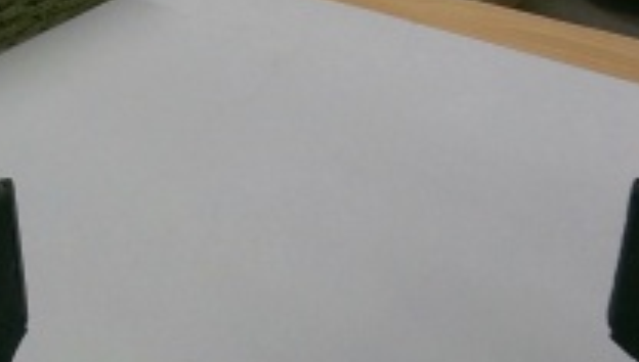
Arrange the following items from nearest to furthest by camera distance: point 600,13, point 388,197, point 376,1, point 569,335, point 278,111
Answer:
point 569,335, point 388,197, point 278,111, point 376,1, point 600,13

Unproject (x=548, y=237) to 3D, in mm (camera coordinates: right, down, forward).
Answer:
(100, 25, 304)

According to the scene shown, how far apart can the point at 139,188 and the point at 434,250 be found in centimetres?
14.7

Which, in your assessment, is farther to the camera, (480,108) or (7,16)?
(7,16)

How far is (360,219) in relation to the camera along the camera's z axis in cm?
31.4

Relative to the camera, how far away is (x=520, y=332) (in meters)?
0.266

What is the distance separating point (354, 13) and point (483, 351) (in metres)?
0.286

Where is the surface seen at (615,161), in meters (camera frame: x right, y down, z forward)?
(0.146, -0.010, 0.345)

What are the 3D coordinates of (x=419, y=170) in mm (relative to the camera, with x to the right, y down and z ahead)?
(49, -6, 341)

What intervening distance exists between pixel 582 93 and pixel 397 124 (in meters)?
0.108

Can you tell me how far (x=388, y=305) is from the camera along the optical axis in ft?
0.904

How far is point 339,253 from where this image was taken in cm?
29.7

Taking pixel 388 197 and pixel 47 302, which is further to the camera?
pixel 388 197

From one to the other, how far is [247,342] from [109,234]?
0.092 meters

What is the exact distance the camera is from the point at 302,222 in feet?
1.025

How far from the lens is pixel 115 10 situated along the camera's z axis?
0.487 metres

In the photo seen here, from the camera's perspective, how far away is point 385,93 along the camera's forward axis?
0.395 metres

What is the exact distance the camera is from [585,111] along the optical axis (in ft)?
1.237

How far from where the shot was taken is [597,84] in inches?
15.64

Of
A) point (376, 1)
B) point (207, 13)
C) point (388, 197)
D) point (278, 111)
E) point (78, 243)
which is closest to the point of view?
point (78, 243)

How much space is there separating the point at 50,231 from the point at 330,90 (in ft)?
0.590

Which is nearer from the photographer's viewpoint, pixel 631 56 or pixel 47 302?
pixel 47 302

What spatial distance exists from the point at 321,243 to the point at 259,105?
11.8 centimetres
